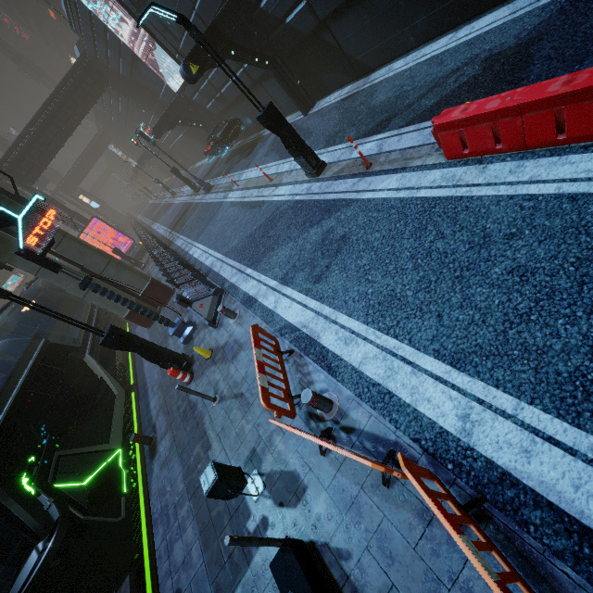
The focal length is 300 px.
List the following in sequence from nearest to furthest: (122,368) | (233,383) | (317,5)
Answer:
(233,383), (317,5), (122,368)

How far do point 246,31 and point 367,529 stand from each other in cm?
1589

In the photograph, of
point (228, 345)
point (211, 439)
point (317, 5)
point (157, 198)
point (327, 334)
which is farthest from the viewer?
point (157, 198)

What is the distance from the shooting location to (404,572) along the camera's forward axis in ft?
10.4

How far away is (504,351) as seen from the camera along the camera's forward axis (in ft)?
11.7

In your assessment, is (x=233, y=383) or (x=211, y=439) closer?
(x=211, y=439)

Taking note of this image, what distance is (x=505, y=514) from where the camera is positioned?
2.86 metres

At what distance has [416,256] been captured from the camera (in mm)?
5211

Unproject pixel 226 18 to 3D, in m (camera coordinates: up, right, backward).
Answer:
(10.62, -2.68, -11.35)

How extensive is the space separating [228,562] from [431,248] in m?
6.09

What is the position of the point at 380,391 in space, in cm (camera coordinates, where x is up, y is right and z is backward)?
(-141, 124, -440)

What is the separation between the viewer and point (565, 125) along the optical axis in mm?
4113

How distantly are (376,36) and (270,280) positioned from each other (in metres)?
8.95

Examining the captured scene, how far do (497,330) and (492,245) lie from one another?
4.51 feet

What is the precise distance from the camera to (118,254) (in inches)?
880

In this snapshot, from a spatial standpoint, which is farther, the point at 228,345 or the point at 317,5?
the point at 317,5

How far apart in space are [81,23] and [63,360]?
24910 mm

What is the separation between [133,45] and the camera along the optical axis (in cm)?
1934

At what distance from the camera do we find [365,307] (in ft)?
17.8

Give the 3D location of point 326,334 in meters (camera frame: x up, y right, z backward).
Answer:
(-0.73, 0.59, -5.78)

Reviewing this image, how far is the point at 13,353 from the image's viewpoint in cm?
1257

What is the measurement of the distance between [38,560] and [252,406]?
4.63 meters

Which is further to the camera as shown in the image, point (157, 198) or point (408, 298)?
point (157, 198)
